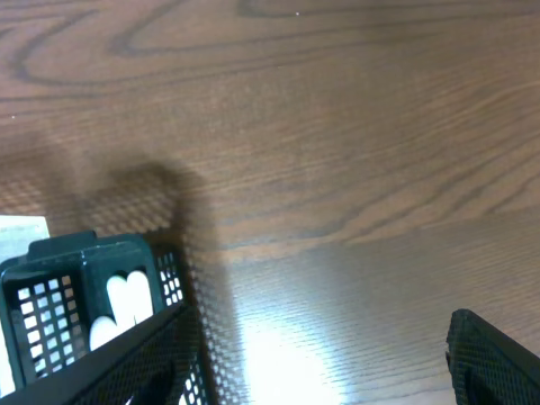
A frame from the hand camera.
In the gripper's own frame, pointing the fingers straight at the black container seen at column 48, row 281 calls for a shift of 24.8 cm left and 13.3 cm down.
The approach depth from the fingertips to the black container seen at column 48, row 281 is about 19.6 cm.
